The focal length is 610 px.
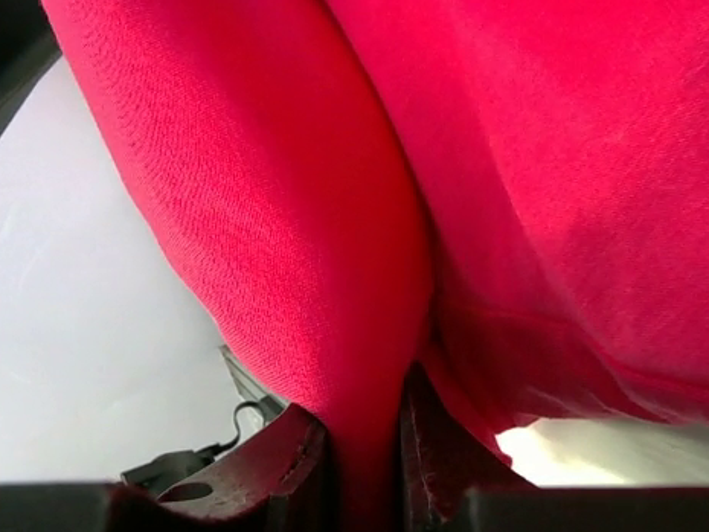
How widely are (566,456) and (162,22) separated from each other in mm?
151

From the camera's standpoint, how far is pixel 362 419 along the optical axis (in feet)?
0.367

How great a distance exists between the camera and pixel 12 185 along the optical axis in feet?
2.201

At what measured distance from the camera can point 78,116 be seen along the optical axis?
690 millimetres

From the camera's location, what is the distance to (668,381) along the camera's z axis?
3.87 inches

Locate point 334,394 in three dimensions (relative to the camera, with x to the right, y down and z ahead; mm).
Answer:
(-4, 25, 116)

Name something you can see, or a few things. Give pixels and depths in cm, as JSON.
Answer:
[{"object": "pink cloth", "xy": [366, 400], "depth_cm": 11.4}]

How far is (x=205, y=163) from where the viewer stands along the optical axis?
12.1 centimetres

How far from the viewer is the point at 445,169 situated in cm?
13.3

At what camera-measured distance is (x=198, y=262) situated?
0.407 ft

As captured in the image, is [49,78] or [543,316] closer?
[543,316]

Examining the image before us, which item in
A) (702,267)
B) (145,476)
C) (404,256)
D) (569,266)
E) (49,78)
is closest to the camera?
(702,267)

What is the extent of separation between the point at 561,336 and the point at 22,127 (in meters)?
0.693

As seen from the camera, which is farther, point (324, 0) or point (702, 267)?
point (324, 0)

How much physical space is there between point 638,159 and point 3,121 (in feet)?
0.682

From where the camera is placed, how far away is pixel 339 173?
0.125 meters

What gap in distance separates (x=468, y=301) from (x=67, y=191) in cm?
65.5

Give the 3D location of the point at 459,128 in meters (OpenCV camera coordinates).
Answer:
(0.022, -0.029, 0.127)
